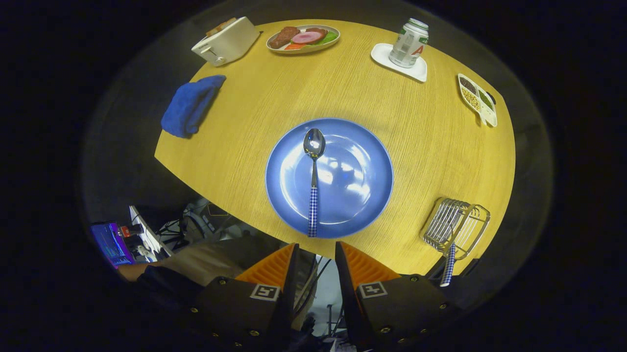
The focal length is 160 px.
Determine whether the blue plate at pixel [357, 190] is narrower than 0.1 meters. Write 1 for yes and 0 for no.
0

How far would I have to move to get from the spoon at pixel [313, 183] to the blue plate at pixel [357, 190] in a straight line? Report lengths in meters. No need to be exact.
It comes to 0.07 meters.

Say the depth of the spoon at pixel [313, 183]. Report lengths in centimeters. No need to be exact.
The camera is 25 centimeters from the spoon at pixel [313, 183].

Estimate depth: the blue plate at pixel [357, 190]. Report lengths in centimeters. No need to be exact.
It's 25 centimeters away.

